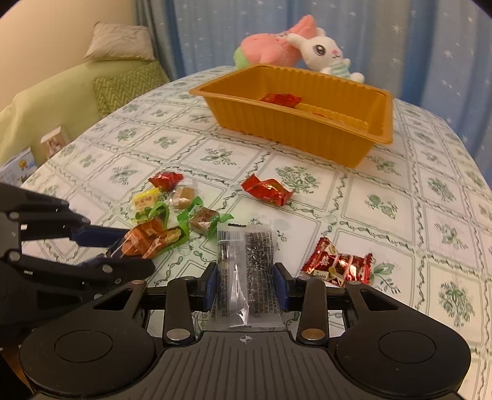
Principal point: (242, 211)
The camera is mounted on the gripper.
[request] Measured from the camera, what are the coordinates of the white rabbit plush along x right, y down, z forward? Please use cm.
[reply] [16.7, -34.4, 39.6]
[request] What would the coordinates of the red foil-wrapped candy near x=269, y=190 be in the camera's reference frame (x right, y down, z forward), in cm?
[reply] [2.1, -2.0, 20.7]
